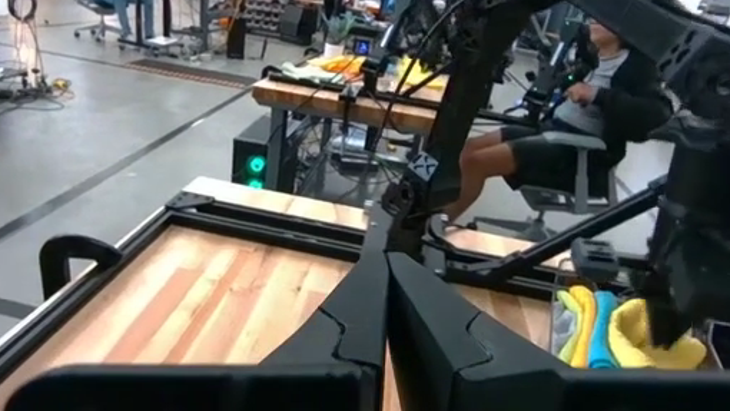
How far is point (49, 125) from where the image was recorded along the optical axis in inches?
133.00

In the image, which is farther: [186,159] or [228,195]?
[186,159]

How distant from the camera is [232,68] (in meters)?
5.392

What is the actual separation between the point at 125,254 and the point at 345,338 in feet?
2.072

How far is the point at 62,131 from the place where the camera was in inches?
131.29

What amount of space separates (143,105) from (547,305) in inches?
166.85

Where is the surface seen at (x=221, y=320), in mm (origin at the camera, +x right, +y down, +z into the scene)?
(-173, 137, 554)

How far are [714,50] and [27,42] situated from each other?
5034mm

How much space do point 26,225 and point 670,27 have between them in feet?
8.743

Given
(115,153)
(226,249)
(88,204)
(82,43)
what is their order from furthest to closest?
(82,43)
(115,153)
(88,204)
(226,249)

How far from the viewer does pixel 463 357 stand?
61 millimetres

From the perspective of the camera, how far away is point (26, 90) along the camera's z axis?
3.777 m

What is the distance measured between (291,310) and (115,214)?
2.235 meters

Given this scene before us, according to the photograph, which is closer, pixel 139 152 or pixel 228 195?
pixel 228 195

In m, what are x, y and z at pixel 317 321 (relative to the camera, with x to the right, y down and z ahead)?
(-0.007, 0.017, 0.070)

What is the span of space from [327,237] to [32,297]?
5.453ft

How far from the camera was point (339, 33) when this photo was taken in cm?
254.0

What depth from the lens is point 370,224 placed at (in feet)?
2.540

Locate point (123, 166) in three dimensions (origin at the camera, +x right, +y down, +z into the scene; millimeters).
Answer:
(-1574, -252, 2956)

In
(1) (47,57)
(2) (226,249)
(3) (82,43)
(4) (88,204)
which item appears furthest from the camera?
(3) (82,43)

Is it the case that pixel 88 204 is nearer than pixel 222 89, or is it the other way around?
pixel 88 204

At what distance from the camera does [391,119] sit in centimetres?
166.9

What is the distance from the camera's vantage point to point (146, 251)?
650 millimetres
